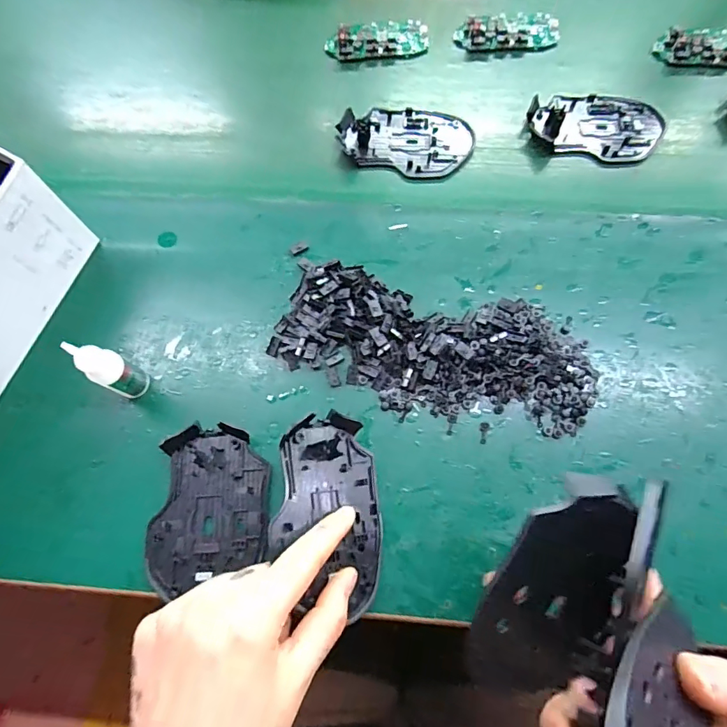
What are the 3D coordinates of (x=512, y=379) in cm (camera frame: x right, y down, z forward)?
(10.3, 1.1, 31.5)

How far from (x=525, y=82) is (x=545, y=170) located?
0.361ft

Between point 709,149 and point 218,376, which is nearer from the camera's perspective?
point 218,376

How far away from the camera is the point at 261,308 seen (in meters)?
0.345

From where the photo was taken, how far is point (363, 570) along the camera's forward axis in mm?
274

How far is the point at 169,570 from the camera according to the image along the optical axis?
285 mm

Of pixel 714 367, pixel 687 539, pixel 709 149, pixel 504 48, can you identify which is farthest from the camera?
pixel 504 48

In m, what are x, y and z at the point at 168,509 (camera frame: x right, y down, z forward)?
(-0.128, 0.096, 0.299)

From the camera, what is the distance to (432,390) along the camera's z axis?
317mm

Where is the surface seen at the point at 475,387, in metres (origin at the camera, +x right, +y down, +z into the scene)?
(0.077, 0.017, 0.316)

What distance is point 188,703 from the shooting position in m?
0.194

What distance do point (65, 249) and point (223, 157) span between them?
0.152 meters

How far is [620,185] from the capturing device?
37.7 centimetres

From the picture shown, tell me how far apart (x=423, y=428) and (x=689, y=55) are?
0.433 meters

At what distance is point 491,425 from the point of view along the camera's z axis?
31.2cm

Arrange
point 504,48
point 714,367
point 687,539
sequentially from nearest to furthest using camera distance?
1. point 687,539
2. point 714,367
3. point 504,48

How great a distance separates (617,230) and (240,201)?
306mm

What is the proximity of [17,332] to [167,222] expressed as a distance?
137 mm

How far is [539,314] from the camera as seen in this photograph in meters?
0.336

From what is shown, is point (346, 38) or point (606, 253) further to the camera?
point (346, 38)

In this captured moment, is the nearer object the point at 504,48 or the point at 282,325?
the point at 282,325

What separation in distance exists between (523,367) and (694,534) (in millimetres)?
148

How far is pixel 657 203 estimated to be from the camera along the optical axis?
1.200 feet
